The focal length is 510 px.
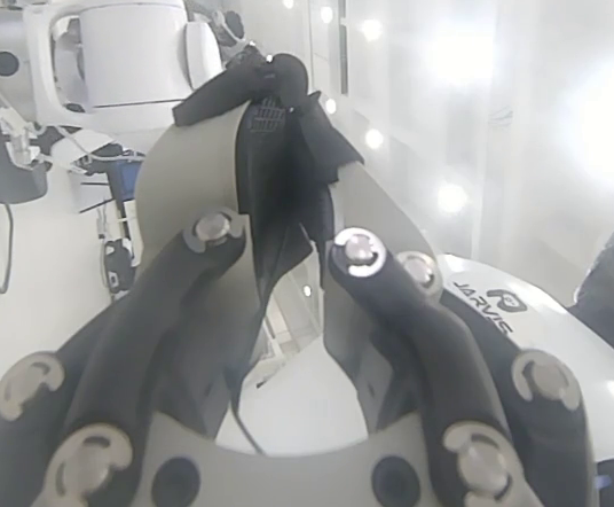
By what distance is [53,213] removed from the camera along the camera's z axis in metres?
3.89

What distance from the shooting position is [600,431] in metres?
0.43

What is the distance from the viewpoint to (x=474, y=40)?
4.82m

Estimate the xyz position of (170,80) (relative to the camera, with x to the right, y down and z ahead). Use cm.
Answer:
(-9.6, -12.1, 33.4)

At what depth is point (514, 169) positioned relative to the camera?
16.149 feet

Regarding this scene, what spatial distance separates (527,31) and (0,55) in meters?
4.92

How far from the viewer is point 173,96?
0.34 m

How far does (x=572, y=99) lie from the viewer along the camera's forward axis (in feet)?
13.57

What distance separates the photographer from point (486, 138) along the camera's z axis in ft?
16.75

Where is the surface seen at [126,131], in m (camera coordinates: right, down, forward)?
(-0.125, -0.087, 0.340)

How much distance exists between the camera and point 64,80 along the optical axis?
324 millimetres

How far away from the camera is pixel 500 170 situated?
16.726 feet

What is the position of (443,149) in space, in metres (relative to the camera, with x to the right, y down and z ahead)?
(1.553, -1.233, 5.717)

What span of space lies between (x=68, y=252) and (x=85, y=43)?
4281 millimetres
